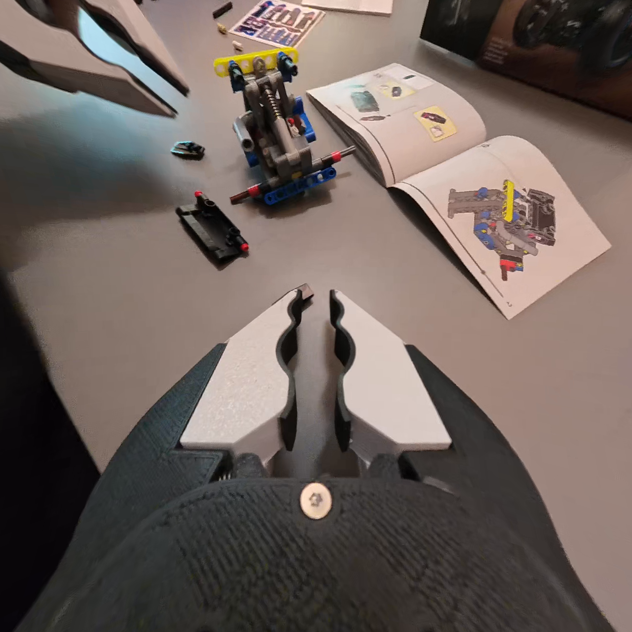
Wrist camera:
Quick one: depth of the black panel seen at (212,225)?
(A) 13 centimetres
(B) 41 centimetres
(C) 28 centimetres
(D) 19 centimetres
(D)

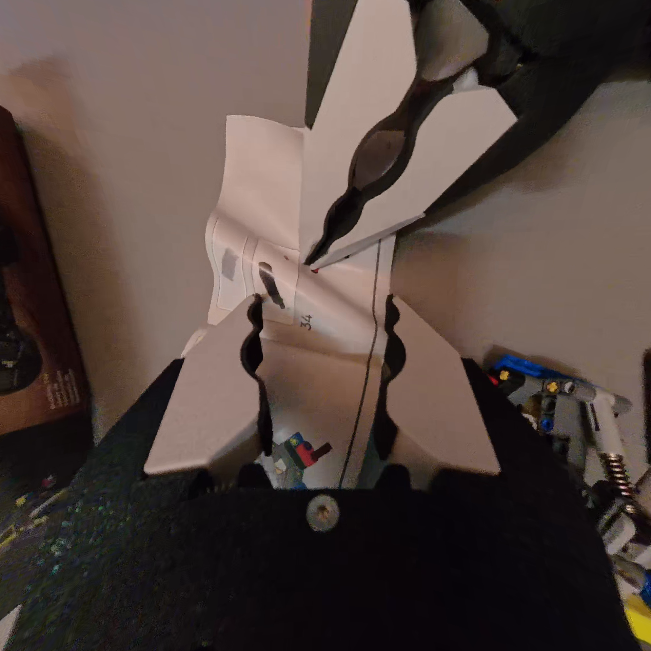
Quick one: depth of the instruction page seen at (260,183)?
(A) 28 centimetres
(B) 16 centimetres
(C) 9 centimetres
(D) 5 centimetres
(B)

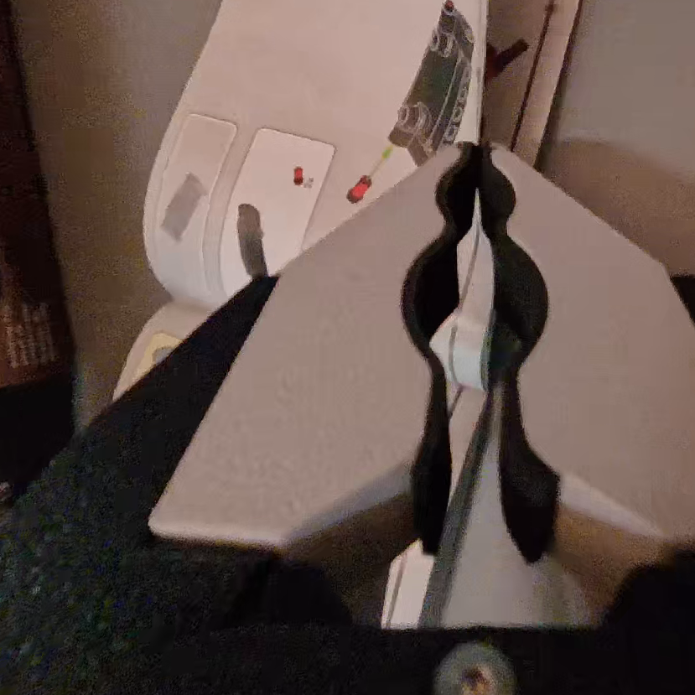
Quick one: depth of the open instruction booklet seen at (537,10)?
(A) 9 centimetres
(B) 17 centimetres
(B)

